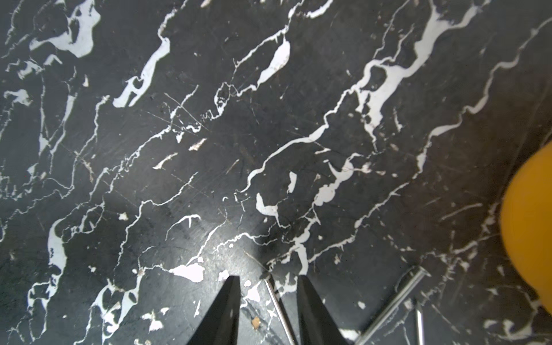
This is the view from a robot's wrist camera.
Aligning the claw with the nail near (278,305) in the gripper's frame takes 1 centimetre to the right and 3 centimetres down.
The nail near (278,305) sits 3 centimetres from the gripper's fingertips.
